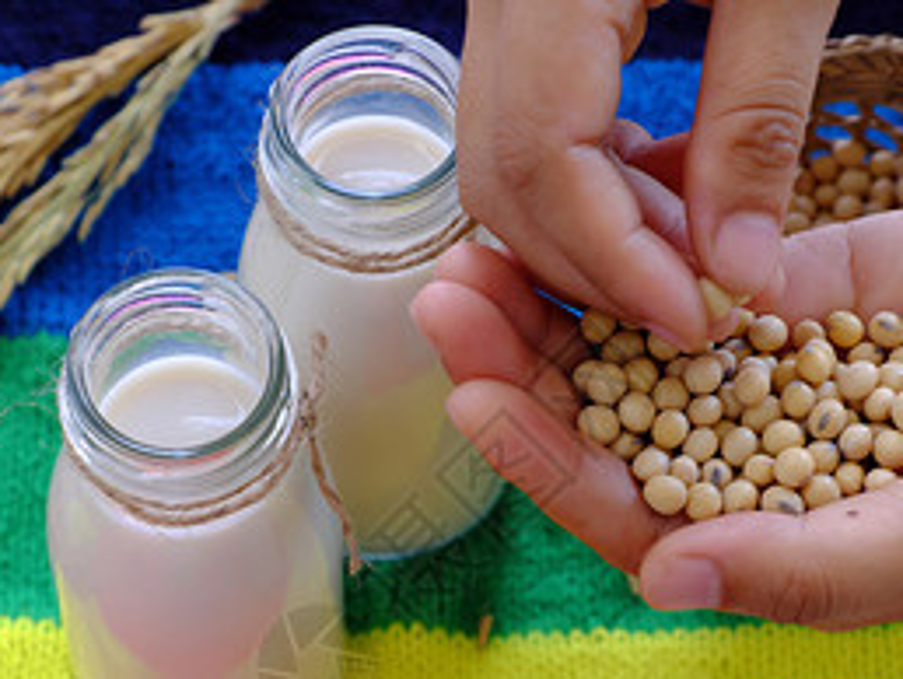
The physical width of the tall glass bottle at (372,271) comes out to 1.9 inches.
